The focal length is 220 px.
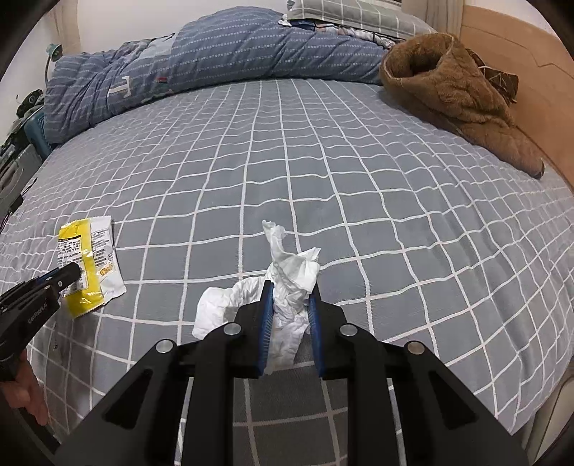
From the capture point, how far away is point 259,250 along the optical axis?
18.2 cm

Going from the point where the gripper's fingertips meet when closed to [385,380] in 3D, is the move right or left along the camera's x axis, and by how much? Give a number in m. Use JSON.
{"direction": "right", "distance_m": 0.025}

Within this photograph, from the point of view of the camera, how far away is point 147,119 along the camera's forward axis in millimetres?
466

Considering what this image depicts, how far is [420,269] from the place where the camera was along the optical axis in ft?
0.562

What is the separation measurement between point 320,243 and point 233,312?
0.341 feet

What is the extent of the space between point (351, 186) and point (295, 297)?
0.168 metres

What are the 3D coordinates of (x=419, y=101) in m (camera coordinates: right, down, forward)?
(0.294, -0.304, 0.381)

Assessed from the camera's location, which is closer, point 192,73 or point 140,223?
point 140,223

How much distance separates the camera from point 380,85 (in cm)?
59.6

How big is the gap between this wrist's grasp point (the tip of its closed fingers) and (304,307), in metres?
0.031

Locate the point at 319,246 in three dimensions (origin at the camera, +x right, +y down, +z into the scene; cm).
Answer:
(2.3, 1.1, 18.6)

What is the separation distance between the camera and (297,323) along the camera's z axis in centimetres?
9.6

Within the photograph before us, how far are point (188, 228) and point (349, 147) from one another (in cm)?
23.8

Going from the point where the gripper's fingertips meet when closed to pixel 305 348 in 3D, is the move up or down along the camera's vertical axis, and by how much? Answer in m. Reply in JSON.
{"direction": "down", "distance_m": 0.039}

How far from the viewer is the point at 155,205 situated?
22.2 cm

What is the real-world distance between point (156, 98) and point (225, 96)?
0.335 metres

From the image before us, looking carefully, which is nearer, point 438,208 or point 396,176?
point 438,208

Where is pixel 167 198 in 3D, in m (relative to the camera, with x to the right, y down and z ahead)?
(-0.148, -0.042, 0.231)

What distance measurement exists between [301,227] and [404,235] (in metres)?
0.100

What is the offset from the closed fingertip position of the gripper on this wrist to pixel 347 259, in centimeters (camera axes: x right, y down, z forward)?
(4.5, -1.5, 4.9)

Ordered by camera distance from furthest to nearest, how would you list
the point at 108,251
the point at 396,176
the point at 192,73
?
1. the point at 192,73
2. the point at 396,176
3. the point at 108,251

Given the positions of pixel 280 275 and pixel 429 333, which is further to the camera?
pixel 429 333

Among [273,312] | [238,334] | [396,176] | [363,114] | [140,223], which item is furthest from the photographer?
[363,114]

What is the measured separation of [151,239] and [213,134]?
233 millimetres

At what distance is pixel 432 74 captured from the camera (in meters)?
0.316

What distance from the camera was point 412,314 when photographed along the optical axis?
5.79 inches

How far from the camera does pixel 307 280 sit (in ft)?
0.335
